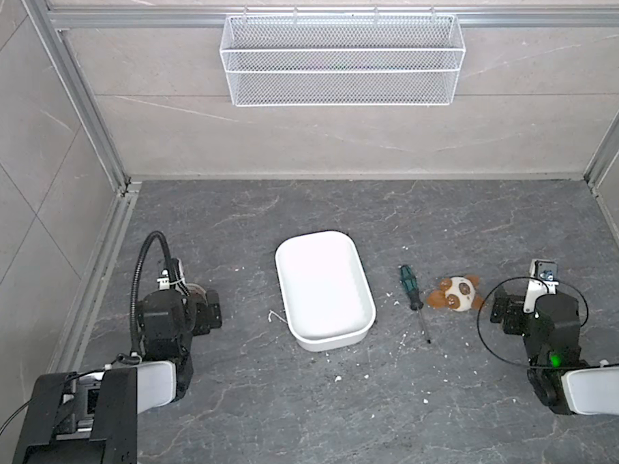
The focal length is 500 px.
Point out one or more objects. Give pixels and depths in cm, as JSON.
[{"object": "white plastic bin", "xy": [328, 299], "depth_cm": 101.3}, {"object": "white wire mesh basket", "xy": [263, 65], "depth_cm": 90.0}]
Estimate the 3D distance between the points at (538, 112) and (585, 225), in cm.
28.3
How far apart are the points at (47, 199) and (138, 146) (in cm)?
27.6
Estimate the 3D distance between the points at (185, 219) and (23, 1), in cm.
51.3
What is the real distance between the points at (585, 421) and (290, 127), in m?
0.834
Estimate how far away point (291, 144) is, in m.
1.180
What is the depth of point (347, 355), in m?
0.937
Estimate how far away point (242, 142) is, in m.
1.178
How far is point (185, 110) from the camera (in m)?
1.107
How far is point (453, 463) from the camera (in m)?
0.818
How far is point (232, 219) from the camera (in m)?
1.151
